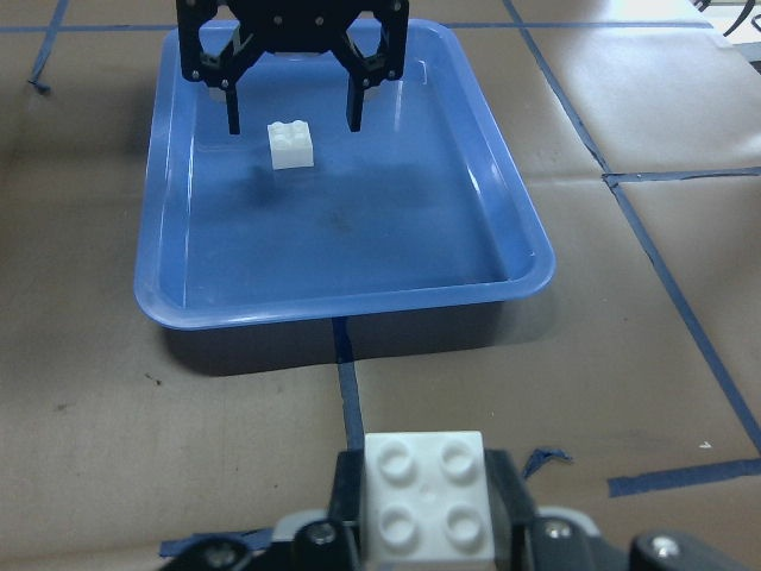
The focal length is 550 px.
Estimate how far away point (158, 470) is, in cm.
29.3
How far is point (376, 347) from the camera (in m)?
0.347
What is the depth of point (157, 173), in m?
0.382
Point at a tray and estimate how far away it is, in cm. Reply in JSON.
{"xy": [410, 214], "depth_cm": 41.8}
